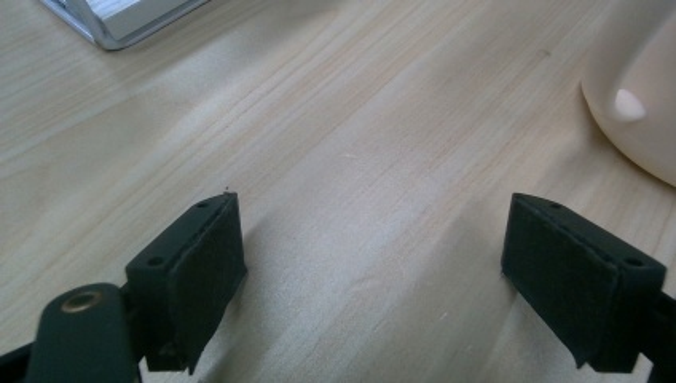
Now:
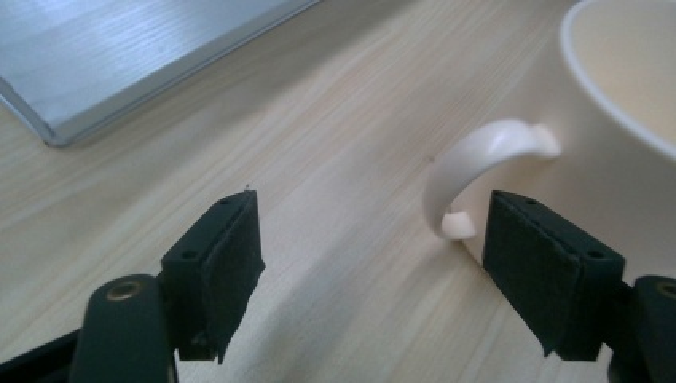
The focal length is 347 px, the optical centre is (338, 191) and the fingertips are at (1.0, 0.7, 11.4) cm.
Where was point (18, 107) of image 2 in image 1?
[74, 9]
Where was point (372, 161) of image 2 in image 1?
[473, 57]
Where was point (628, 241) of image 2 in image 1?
out of view
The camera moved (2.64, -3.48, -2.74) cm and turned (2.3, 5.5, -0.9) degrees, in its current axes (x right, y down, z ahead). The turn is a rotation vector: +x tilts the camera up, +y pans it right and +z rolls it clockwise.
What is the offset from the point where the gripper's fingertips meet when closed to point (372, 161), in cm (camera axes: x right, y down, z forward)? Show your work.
In image 1: (473, 57)
Lens distortion: small
Without the rotation = (473, 57) rotated by (-2.3, -5.5, 0.9) degrees = (436, 78)
Disparity in y = 78 - 161 = -83 px
Pixels from centre = 78 - 191 = -113 px
Depth = (focal length × move down - pixels from centre × move ahead) / disparity = (347 × (-3.48) - (-113) × (-2.74)) / (-83) = (-1207.56 - 309.62) / (-83) = -1517.18 / (-83) = 18.3 cm
Right of the camera = (x - centre x) × depth / focal length = (372 - 338) × 18.3 / 347 = 1.8 cm
Down from the camera = (y - centre y) × depth / focal length = (161 - 191) × 18.3 / 347 = -1.6 cm
From the fingertips = (right, down, depth) - fingertips = (1.8, -1.6, 18.3) - (1.0, 0.7, 11.4) = (0.8, -2.3, 6.9) cm
Between the fingers? no
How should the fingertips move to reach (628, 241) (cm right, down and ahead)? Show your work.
In image 1: out of view, so can't triangulate
Depth by eye ≈ 9.9 cm
Right of the camera = (x - centre x) × depth / focal length = (628 - 338) × 9.9 / 347 = 8.3 cm
Down from the camera = (y - centre y) × depth / focal length = (241 - 191) × 9.9 / 347 = 1.4 cm
From the fingertips = (right, down, depth) - fingertips = (8.3, 1.4, 9.9) - (1.0, 0.7, 11.4) = (7.3, 0.7, -1.5) cm
Between the fingers? no
